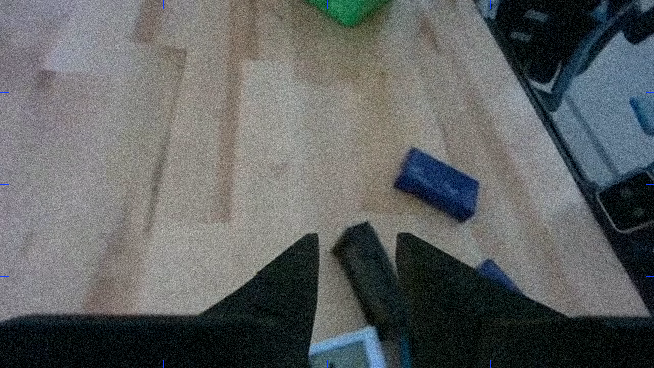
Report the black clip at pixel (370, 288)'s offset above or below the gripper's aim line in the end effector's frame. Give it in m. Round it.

down by 0.06 meters

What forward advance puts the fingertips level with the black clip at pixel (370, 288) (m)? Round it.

0.06 meters

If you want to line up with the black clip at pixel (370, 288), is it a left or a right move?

right

